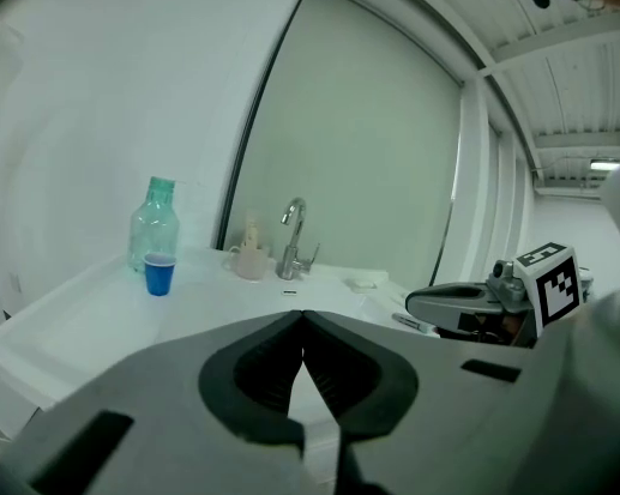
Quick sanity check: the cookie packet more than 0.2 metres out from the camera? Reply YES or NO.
no cookie packet visible
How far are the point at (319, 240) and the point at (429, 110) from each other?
1.228 metres
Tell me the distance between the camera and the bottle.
0.348 metres
